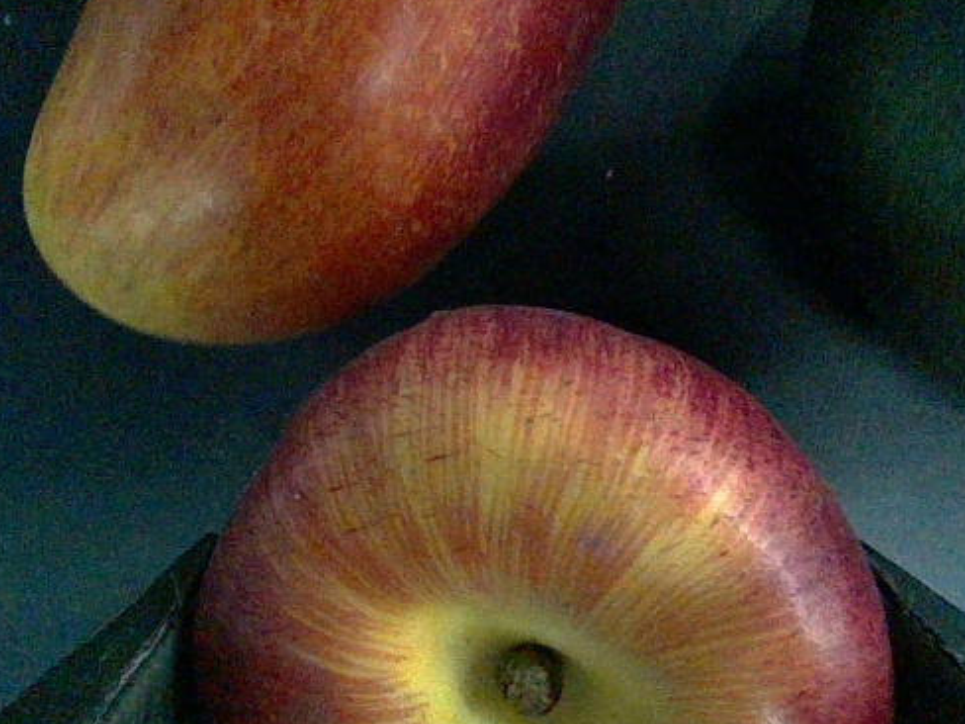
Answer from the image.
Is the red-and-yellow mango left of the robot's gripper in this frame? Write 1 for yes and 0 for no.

1

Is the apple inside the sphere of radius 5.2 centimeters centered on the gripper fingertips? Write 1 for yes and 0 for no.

1

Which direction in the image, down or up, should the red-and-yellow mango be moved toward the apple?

down

